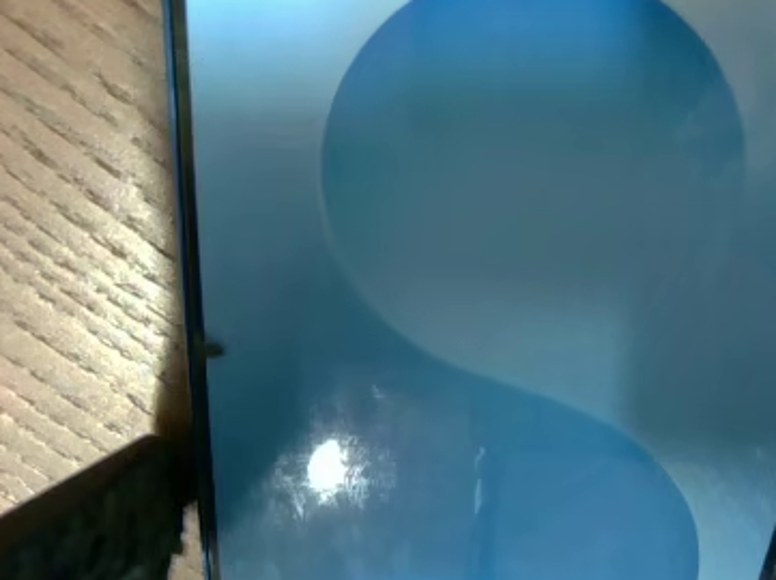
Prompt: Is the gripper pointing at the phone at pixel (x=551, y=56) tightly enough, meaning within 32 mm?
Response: No

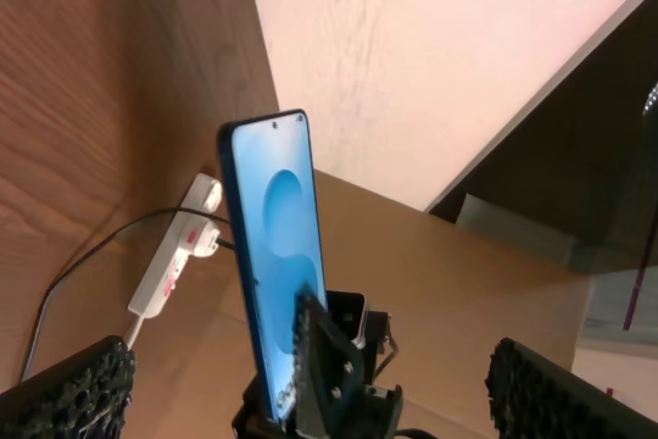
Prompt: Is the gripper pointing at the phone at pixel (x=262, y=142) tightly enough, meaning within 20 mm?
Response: No

